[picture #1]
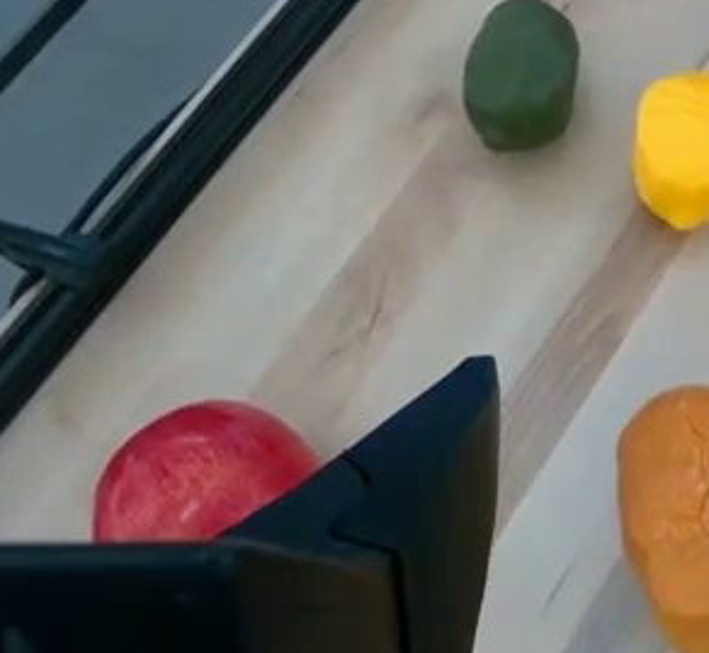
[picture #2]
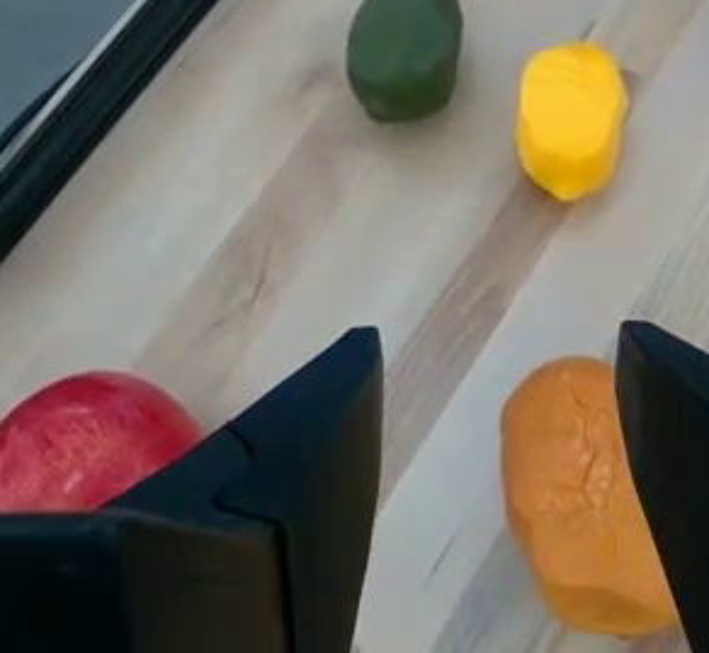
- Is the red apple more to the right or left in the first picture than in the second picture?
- right
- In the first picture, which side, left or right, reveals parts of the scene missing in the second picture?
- left
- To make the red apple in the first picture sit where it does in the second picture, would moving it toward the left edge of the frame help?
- yes
